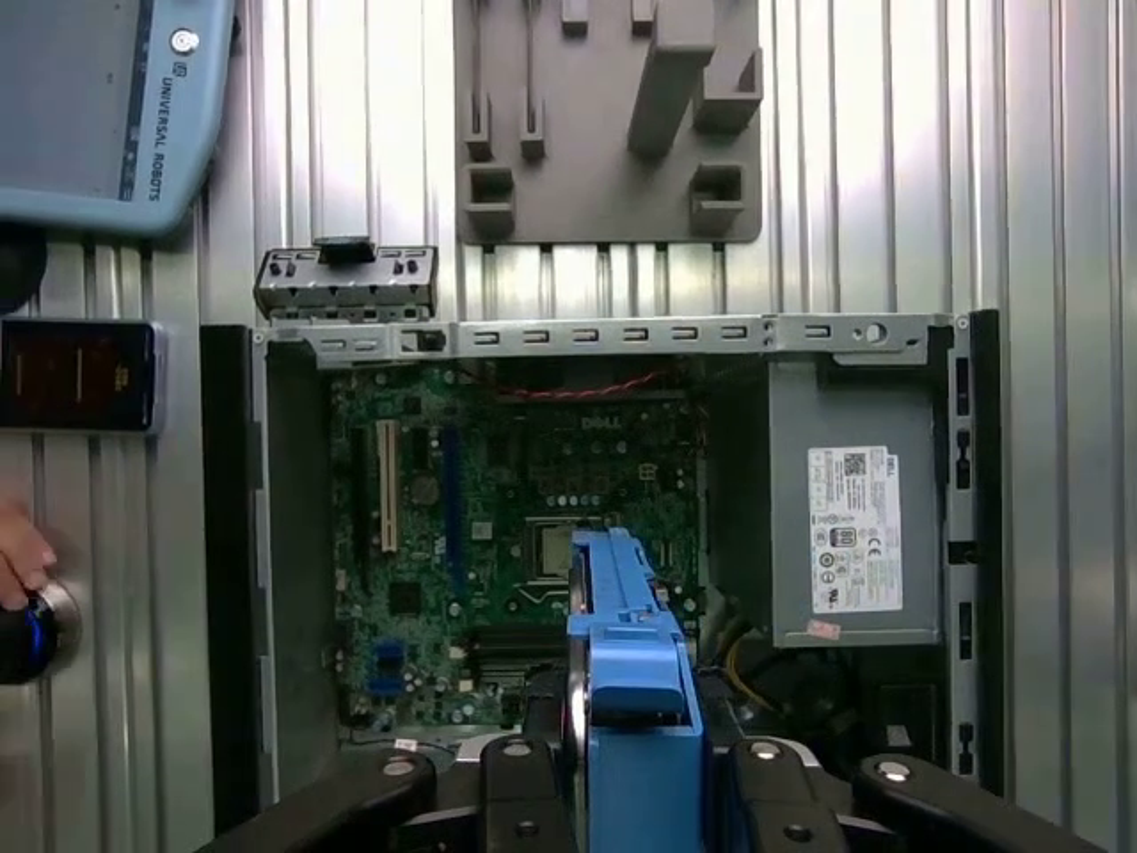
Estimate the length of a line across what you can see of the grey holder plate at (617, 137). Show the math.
Real span ≈ 20.4 cm
Edge pixels: (457, 121), (757, 121)
Span in the image = 757 - 457 = 300 px
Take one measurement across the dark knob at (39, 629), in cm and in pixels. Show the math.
Real span ≈ 5.3 cm
Edge pixels: (39, 594), (39, 676)
Span in the image = 676 - 594 = 82 px
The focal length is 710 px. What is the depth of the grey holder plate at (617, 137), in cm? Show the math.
Depth = focal length * real span / span in the image = 710 * 20.4 / 300 = 48.3 cm
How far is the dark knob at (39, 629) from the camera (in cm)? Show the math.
Depth = focal length * real span / span in the image = 710 * 5.3 / 82 = 45.9 cm
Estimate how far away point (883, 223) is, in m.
0.485
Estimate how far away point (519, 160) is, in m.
0.477
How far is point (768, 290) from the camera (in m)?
0.484
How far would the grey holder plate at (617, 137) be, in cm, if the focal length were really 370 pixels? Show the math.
Depth = focal length * real span / span in the image = 370 * 20.4 / 300 = 25.2 cm
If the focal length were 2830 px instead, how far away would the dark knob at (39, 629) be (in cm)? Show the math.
Depth = focal length * real span / span in the image = 2830 * 5.3 / 82 = 182.9 cm
